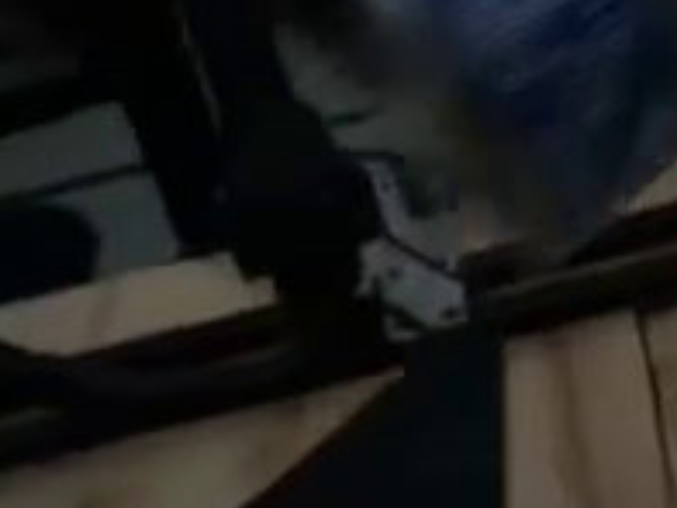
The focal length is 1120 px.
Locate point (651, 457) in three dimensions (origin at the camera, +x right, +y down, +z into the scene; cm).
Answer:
(16.5, 10.8, 58.3)

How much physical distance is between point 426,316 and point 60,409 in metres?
0.226

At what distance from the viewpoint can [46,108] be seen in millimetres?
1106

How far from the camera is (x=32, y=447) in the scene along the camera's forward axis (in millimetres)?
726

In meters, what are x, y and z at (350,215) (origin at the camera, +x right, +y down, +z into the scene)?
(0.009, -0.022, 0.636)

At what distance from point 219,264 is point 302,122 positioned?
23.6 cm

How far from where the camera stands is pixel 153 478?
26.85 inches

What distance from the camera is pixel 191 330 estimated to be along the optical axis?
769mm

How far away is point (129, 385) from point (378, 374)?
0.493 feet

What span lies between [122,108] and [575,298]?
0.591 metres

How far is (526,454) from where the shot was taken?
2.009 ft

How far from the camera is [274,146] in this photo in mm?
617

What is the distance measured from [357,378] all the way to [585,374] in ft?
0.466

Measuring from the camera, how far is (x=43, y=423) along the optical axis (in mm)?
729

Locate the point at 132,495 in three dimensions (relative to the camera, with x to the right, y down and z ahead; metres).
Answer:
(-0.113, 0.137, 0.677)

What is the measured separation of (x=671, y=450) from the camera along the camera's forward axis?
57.9 centimetres

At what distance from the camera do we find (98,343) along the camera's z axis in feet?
2.599

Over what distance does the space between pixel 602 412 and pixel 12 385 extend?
0.342 meters
